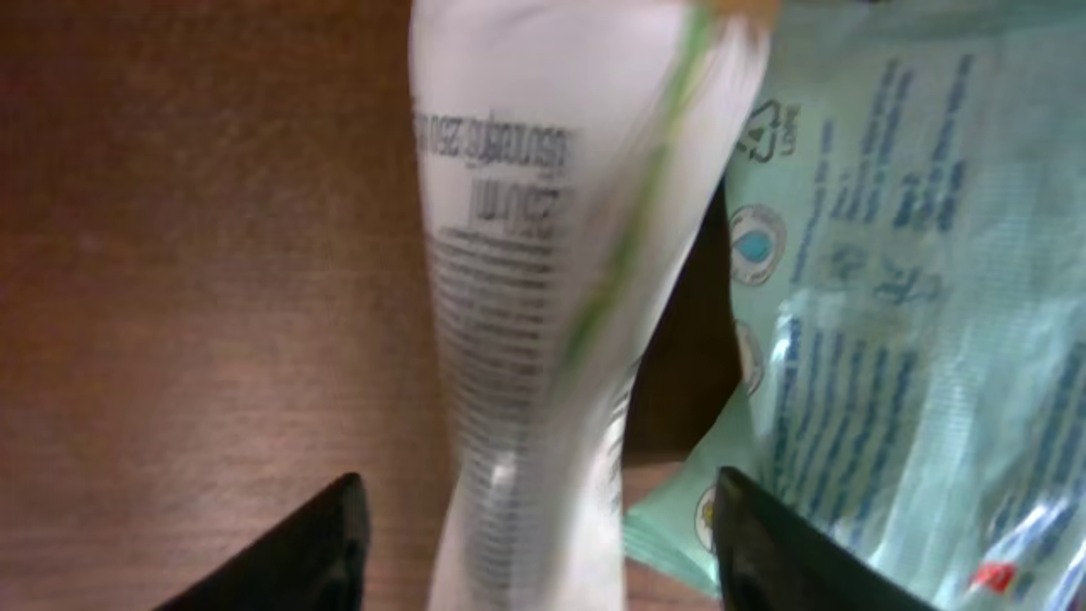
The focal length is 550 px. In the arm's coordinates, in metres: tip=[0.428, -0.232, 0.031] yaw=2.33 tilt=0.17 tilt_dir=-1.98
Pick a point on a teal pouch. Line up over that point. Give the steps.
Teal pouch: pixel (850, 440)
Going straight down, the gripper lands at: (543, 470)
Gap right in the image ≈ 0.059 m
Gap up in the image ≈ 0.005 m
Image right, in the arm's axes = (cos(yaw), sin(yaw)) = (cos(2.33), sin(2.33)) = (-0.688, 0.725)
Image up, in the arm's axes = (-sin(yaw), cos(yaw)) = (-0.725, -0.688)
Move = gap right × image right + gap up × image up = 0.059 × (-0.688, 0.725) + 0.005 × (-0.725, -0.688) = (-0.044, 0.039) m
New position = tip + move = (0.428, -0.232) + (-0.044, 0.039) = (0.384, -0.193) m
Length of the move = √((-0.044)² + 0.039²) = 0.059 m
Lined up already (within 0.02 m)? 0.059 ≥ 0.02, so no
